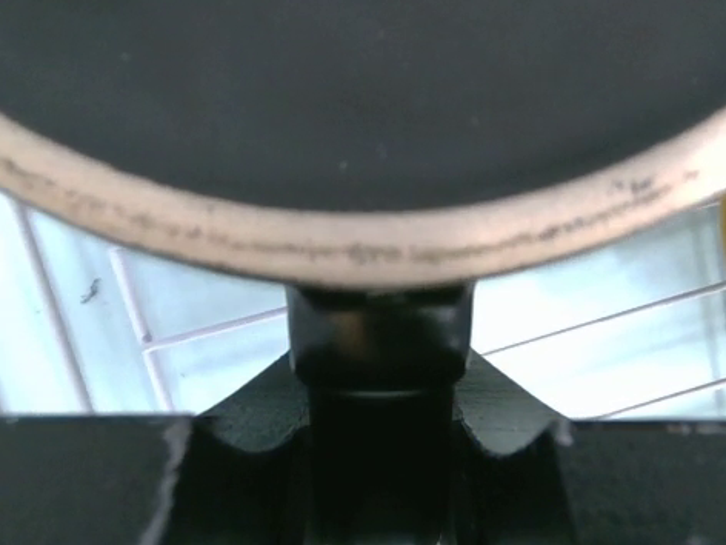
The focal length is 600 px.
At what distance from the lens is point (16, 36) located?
65 mm

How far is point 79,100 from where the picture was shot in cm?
6.4

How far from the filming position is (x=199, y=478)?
1.69 inches

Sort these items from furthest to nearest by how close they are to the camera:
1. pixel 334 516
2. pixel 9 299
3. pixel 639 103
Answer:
1. pixel 9 299
2. pixel 334 516
3. pixel 639 103

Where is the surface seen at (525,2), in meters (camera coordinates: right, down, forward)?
(0.018, -0.029, 0.063)

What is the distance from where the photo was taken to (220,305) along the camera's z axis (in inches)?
7.38

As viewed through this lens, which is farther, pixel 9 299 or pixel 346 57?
pixel 9 299

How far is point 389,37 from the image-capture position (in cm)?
6.4

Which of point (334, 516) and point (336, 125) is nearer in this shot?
point (336, 125)

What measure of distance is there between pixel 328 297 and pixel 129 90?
3.2cm

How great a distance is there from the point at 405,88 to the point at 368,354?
0.033m

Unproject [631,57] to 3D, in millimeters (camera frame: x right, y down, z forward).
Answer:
(28, -23, 61)

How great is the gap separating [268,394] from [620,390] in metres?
0.163

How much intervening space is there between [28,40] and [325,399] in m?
0.055

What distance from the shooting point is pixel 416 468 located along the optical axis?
83 millimetres

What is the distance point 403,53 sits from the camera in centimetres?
6.4

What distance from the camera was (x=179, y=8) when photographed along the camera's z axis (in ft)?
0.217

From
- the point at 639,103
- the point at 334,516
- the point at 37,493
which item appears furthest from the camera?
the point at 334,516

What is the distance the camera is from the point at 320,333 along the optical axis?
77 millimetres

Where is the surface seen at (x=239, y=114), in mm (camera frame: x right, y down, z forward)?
(-13, -17, 64)

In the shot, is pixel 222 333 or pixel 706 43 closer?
pixel 706 43

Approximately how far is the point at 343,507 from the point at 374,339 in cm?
2.8
